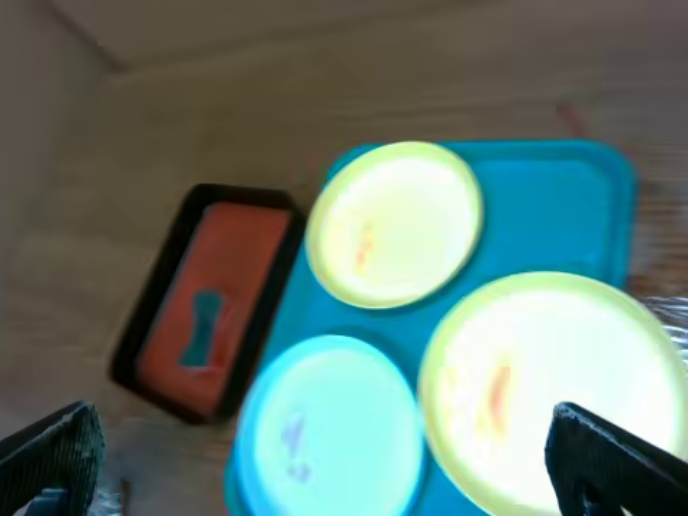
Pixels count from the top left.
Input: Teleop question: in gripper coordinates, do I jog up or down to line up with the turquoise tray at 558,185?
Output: Move down.
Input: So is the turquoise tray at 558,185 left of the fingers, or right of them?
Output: I'm going with right.
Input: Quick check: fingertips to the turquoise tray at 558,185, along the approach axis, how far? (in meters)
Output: 0.330 m in the pointing direction.
